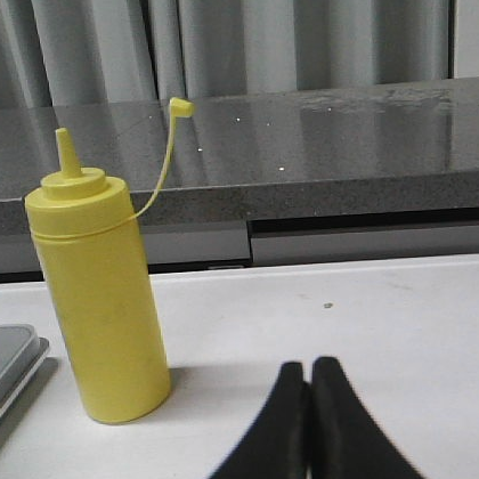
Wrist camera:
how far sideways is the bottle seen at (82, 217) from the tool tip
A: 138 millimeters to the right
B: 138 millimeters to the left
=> B
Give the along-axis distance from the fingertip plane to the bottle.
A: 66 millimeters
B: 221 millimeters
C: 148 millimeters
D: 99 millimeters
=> B
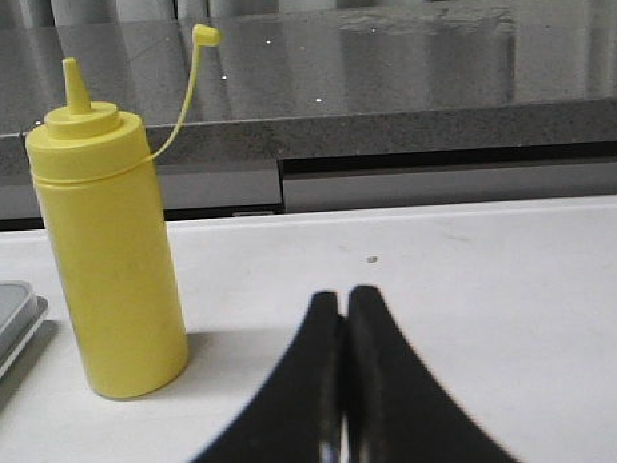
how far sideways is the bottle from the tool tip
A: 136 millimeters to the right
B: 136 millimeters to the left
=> B
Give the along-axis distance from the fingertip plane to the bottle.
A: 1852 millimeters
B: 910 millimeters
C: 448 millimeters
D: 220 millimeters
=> D
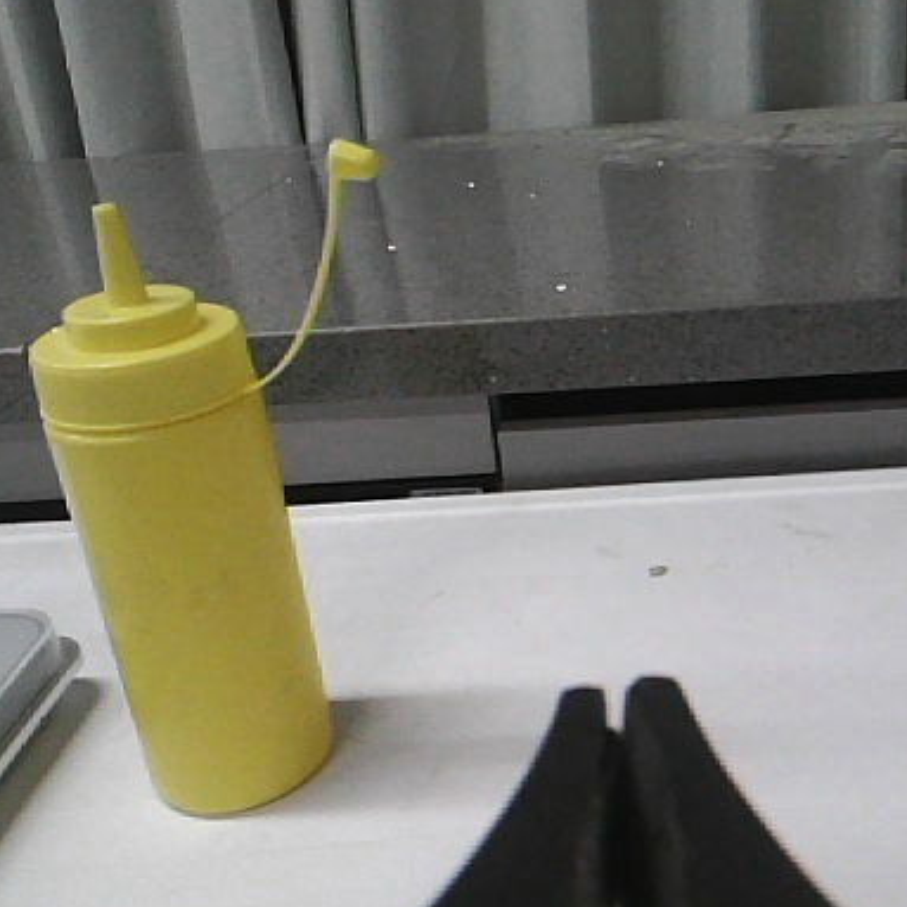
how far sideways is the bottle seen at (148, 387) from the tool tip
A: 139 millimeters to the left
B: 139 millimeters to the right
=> A
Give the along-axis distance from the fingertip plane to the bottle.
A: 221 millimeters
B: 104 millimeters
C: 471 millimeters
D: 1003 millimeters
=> A
